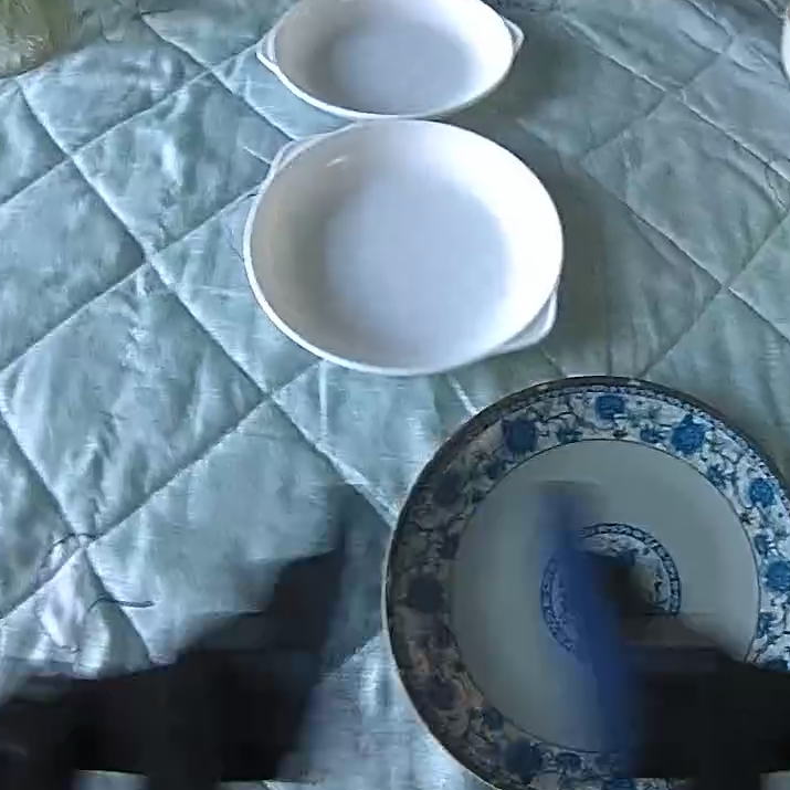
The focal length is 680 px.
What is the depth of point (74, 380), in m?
0.28
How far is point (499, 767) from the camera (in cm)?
20.7
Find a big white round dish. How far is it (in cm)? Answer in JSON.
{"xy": [368, 49], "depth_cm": 40.8}
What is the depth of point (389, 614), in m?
0.23
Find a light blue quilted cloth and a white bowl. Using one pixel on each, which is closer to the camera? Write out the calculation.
Light blue quilted cloth: at (18, 423), depth: about 26.7 cm
White bowl: at (404, 249), depth: about 33.1 cm
Compare the depths: 26.7 < 33.1
Closer to the camera: light blue quilted cloth
